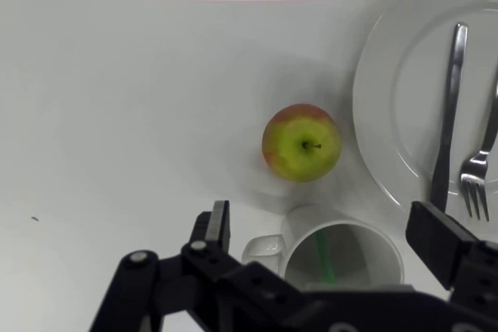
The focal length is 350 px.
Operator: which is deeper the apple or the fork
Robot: The fork
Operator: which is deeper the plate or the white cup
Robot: The plate
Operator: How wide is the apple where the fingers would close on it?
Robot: Roughly 2.5 inches
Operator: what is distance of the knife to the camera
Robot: Roughly 13.3 inches
